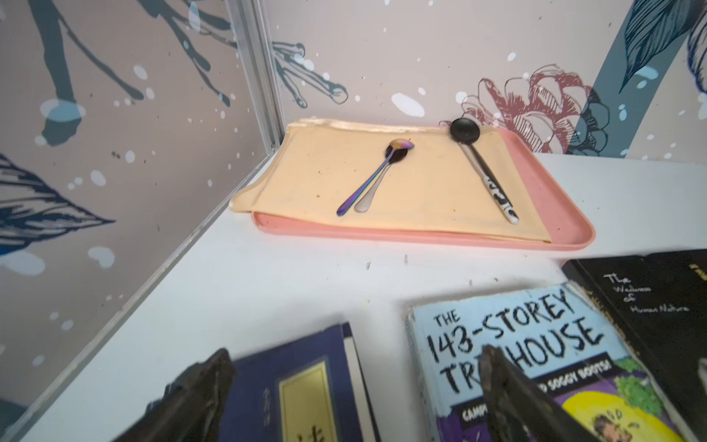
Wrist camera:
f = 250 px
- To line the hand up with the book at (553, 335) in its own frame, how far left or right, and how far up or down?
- right: 14.1 cm, then down: 5.8 cm
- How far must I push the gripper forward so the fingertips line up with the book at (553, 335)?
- 5.7 cm
